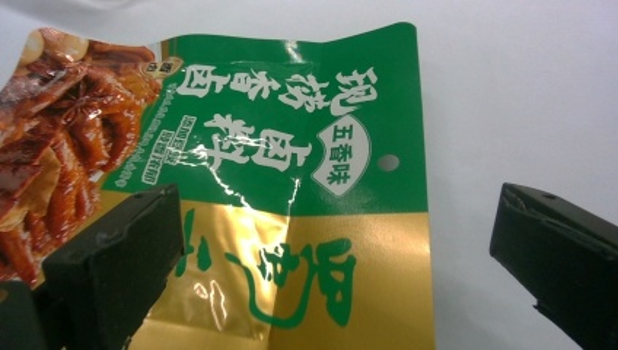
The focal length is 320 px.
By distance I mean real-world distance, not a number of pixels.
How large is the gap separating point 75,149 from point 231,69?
85 millimetres

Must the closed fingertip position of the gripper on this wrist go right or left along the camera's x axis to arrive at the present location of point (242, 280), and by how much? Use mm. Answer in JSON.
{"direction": "left", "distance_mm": 33}

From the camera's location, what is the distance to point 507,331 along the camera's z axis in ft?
0.384

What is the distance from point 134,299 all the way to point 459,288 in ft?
0.376

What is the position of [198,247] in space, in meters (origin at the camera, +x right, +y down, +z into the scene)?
(-0.043, 0.028, 0.123)

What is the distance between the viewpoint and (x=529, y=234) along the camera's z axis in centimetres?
7.3

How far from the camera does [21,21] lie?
0.237 m

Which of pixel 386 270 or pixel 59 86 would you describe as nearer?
pixel 386 270

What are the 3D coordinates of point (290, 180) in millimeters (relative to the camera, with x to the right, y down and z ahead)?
(-8, 2, 138)

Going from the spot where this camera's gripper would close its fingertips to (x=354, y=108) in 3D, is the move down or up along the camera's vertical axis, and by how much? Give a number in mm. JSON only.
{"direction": "up", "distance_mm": 37}

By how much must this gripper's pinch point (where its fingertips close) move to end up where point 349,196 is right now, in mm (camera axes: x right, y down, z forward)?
(7, 2, 12)

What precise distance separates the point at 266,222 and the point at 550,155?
0.141 m

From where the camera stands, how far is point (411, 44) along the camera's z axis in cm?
15.4

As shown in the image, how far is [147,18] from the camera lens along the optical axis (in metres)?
0.233

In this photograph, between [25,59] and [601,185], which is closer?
[601,185]

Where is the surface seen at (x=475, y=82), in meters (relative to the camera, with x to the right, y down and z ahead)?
(0.096, -0.053, 0.182)

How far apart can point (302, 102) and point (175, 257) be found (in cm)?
10.0

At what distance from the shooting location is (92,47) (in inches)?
7.84

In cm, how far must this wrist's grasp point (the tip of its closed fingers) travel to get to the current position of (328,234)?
1.7

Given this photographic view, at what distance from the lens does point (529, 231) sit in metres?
0.073

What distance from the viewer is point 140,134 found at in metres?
0.151

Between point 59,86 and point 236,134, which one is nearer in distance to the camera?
point 236,134

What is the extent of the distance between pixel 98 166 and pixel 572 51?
0.268 metres

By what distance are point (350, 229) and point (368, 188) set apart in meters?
0.018

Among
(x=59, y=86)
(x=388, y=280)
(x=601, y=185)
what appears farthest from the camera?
(x=59, y=86)

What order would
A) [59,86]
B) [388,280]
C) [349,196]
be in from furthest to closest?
[59,86] > [349,196] > [388,280]

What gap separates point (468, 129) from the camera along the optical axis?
165mm
